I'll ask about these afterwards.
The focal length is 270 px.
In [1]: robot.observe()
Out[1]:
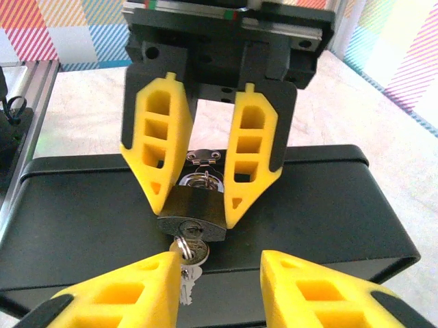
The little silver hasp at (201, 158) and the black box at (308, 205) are 73 mm apart.
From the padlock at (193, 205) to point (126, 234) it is 48 mm.
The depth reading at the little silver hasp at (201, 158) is 177 mm.
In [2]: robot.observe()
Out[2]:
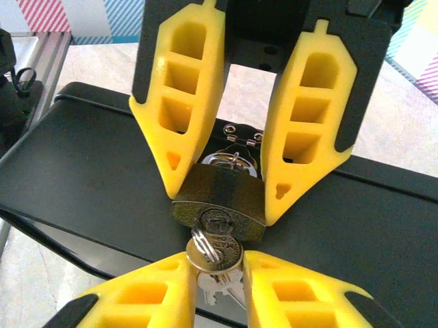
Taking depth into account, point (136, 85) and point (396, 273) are 134 mm apart.
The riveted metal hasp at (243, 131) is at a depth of 156 mm.
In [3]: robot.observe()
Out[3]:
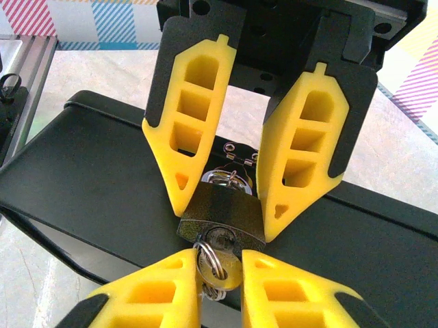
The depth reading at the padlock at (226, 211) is 101 mm.
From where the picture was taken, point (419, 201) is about 404 mm away.
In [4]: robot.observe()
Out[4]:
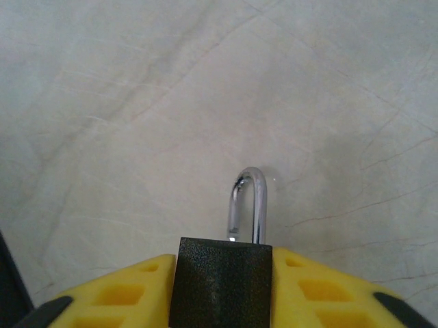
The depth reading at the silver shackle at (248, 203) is 119 mm.
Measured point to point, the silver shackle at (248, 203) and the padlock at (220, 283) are 47 mm apart.
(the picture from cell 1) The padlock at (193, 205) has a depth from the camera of 127 mm.
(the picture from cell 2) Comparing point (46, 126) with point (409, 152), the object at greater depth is point (409, 152).
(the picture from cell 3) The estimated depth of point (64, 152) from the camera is 152 mm.
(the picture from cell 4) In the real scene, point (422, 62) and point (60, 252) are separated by 211 mm, point to point.
